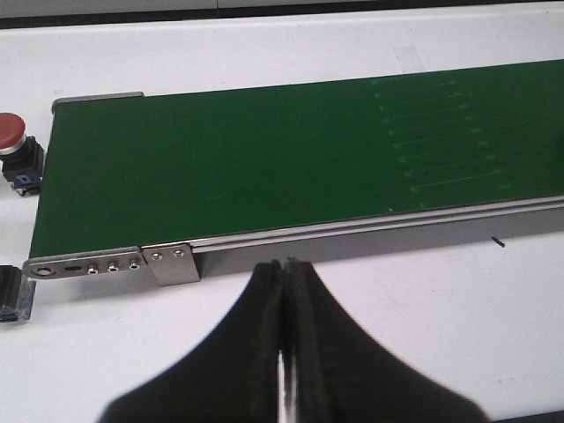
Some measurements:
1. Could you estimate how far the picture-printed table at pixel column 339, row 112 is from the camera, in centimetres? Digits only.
Not in frame
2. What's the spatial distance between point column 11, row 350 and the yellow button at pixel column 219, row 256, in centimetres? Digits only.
Not in frame
3. Work out how far the red button is from the camera's viewpoint. (in centimetres) Digits only.
35.5
4. What's the depth of point column 58, row 245 in this frame, in centimetres? Digits only.
30.8
5. Find a dark block and give the pixel.
column 11, row 296
